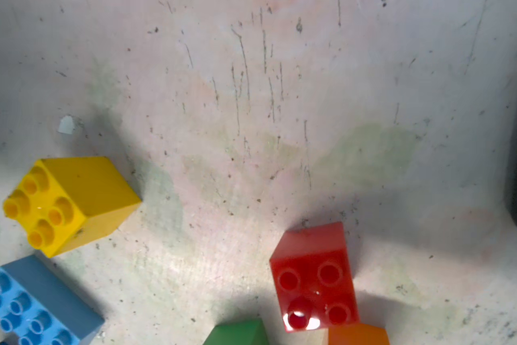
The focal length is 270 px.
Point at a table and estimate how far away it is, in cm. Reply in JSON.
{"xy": [268, 107], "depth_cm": 13.9}
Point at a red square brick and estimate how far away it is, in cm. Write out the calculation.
Position in the image: (314, 278)
Endpoints: (274, 285), (351, 272)
Apparent size = √((351 − 274)² + (285 − 272)²) = 78 px
Physical size ≈ 3.1 cm
Depth = focal length × physical size ÷ apparent size = 270 × 3.1 ÷ 78 = 10.7 cm
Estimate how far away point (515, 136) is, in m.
0.123
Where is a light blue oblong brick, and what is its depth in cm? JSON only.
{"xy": [38, 311], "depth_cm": 16.7}
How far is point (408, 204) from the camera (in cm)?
13.6
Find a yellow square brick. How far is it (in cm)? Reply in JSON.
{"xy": [72, 203], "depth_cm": 12.5}
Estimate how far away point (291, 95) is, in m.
0.136
